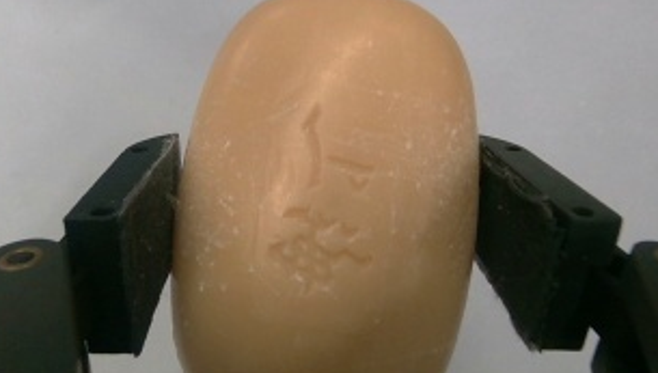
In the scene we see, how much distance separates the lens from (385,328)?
0.081 m

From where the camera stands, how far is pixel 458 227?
3.54 inches

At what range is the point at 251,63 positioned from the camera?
0.089 m

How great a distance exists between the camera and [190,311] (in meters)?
0.084

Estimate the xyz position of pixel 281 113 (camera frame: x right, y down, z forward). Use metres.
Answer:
(-0.009, -0.013, 0.083)

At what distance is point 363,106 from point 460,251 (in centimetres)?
3.3

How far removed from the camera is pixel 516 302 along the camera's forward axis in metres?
0.089

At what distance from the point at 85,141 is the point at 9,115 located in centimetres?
3.7

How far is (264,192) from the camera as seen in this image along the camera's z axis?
3.15 inches

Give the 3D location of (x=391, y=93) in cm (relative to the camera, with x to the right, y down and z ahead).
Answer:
(1.1, -1.7, 8.6)

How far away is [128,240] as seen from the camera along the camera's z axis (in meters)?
0.074

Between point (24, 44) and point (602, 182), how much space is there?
0.248 meters

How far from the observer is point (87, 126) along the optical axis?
0.614 ft

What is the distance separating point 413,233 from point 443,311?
0.055 feet

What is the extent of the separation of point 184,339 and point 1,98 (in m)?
0.167

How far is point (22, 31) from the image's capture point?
0.644ft

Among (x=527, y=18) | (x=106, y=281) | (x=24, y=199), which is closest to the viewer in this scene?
(x=106, y=281)

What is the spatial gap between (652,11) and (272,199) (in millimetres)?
207

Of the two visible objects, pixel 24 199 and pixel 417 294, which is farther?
pixel 24 199

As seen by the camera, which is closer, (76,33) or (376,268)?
(376,268)

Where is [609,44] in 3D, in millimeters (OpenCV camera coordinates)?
(116, -59, 202)

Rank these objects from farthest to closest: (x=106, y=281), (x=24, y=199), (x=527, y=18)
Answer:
(x=527, y=18) > (x=24, y=199) > (x=106, y=281)
